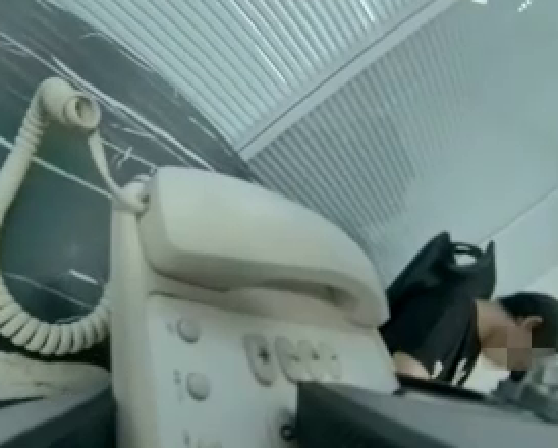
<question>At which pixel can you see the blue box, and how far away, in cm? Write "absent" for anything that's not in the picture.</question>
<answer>absent</answer>
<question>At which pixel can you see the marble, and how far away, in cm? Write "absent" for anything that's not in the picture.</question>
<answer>(17, 253), 12.1 cm</answer>
